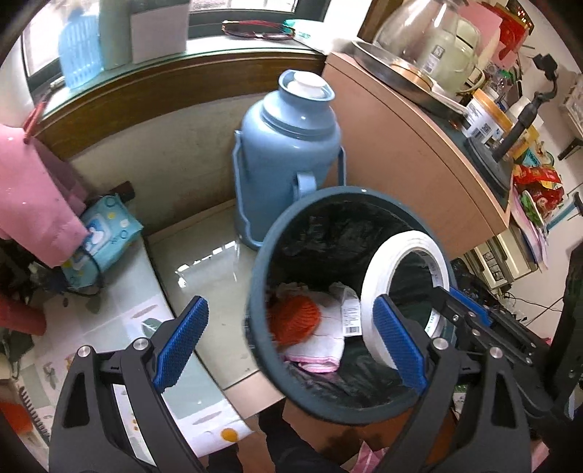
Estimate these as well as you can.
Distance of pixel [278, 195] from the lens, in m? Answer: Approx. 0.325 m.
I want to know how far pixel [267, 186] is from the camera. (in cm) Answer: Approx. 31.4 cm.
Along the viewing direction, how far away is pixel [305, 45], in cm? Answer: Approx. 32.6 cm.
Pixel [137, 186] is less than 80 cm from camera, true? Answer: Yes.
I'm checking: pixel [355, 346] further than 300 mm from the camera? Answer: Yes.
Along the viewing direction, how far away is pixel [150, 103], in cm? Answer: Approx. 24.6 cm.
